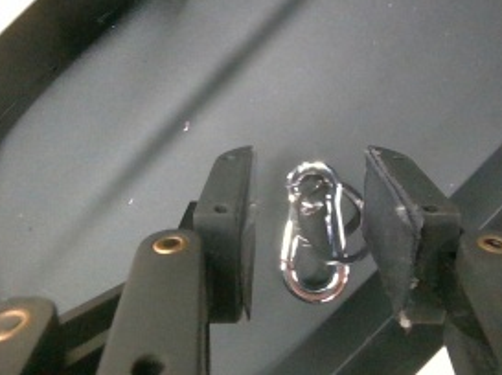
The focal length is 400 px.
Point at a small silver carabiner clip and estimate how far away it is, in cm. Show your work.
Position in the image: (317, 223)
Edge pixels: (318, 303), (330, 167)
Apparent size = √((330 - 318)² + (303 - 167)²) = 137 px
Real size ≈ 4.8 cm
Depth = focal length · real size / apparent size = 400 · 4.8 / 137 = 14.0 cm
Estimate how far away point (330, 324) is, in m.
0.142
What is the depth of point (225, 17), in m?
0.145
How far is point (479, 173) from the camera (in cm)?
14.4
